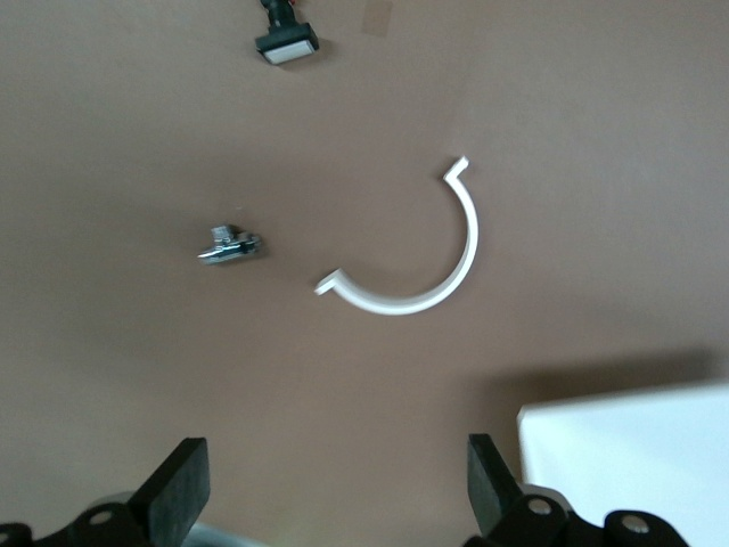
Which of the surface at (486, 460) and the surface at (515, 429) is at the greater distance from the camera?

surface at (515, 429)

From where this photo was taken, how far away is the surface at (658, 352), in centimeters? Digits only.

45.9

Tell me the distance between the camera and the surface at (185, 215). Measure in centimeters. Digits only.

46.0

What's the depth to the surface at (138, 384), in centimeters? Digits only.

52.5

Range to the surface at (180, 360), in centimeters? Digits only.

51.1

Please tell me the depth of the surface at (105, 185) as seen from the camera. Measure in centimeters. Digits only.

45.8

